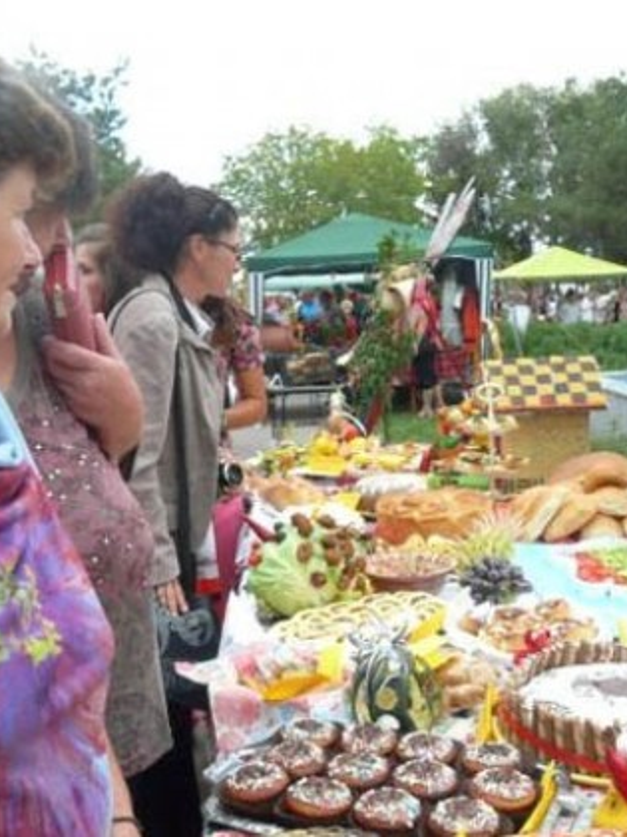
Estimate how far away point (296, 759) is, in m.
2.014
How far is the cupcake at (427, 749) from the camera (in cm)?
202.5
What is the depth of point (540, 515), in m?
3.990
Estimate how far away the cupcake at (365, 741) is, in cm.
207.4
